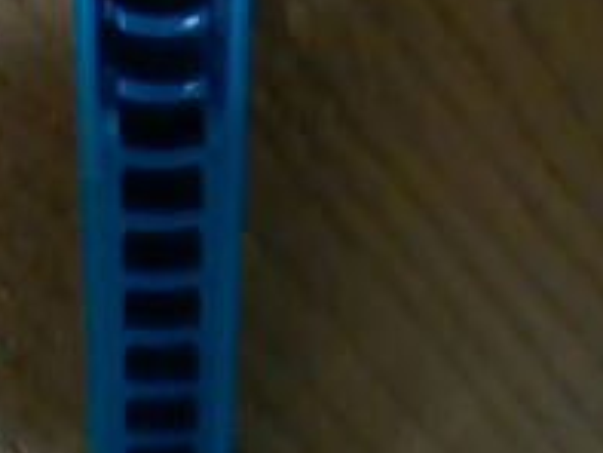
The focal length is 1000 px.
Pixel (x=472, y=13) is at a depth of 0.08 metres.
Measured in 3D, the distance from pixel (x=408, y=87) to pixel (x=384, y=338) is 0.02 metres.
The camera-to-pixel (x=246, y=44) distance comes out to 0.07 metres.
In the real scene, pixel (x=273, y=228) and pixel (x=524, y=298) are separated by 0.02 metres, point to point.
